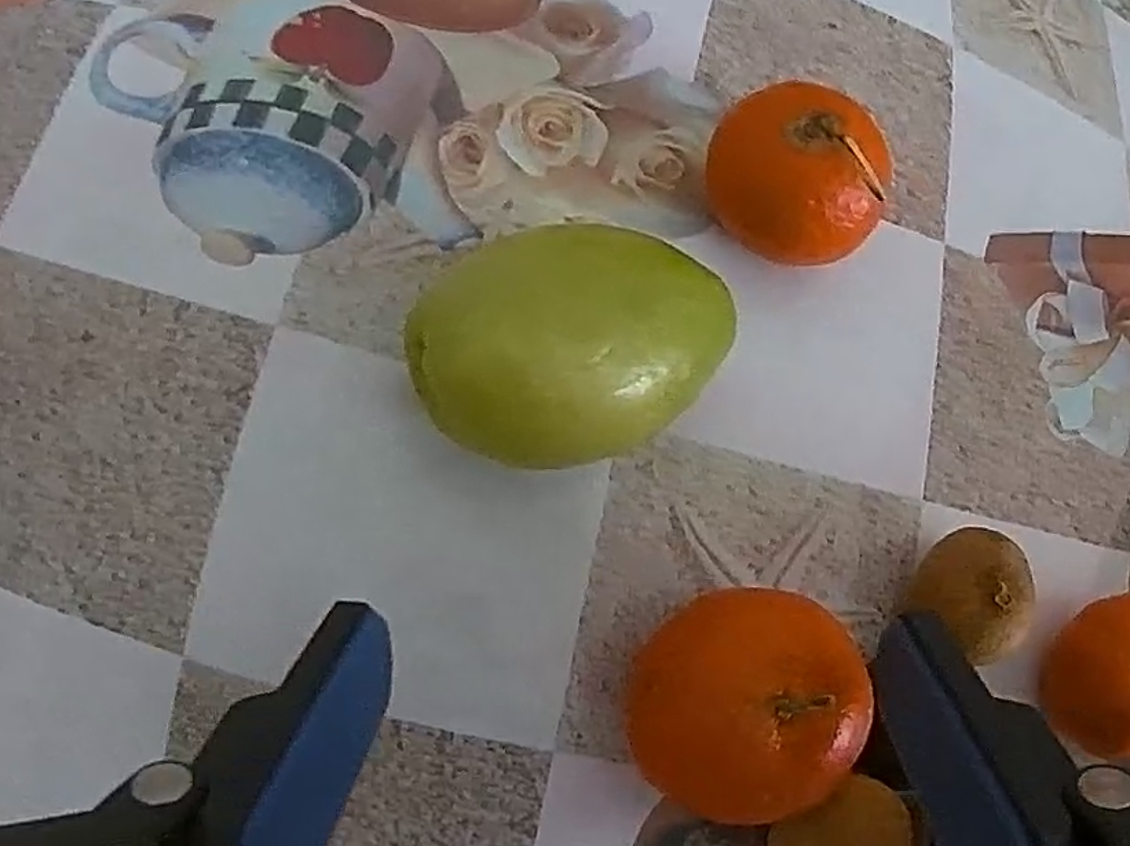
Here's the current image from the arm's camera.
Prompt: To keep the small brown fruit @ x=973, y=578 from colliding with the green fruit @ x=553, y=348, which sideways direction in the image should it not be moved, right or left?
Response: left

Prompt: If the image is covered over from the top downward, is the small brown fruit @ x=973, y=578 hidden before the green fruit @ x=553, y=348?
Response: no

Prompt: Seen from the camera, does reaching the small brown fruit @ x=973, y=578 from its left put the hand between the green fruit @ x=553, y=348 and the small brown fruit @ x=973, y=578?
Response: yes

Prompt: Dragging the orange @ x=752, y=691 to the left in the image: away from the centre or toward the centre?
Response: toward the centre

